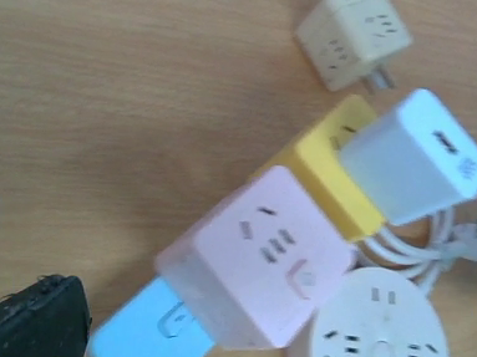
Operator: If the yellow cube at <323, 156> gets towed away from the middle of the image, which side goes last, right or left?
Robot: left
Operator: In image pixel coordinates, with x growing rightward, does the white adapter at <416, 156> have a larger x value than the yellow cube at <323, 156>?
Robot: yes
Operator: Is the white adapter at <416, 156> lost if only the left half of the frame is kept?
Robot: yes
